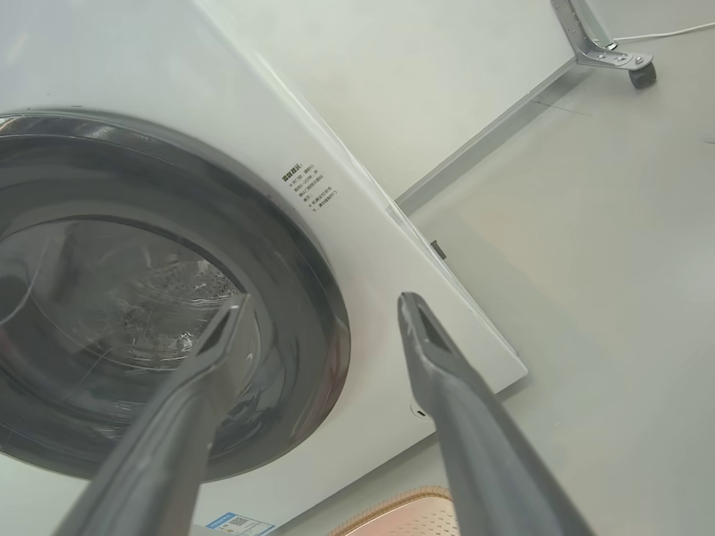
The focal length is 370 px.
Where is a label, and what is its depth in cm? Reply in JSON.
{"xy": [303, 178], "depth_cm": 35.4}
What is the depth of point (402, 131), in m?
0.95
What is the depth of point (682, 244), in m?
0.54
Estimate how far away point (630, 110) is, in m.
0.77
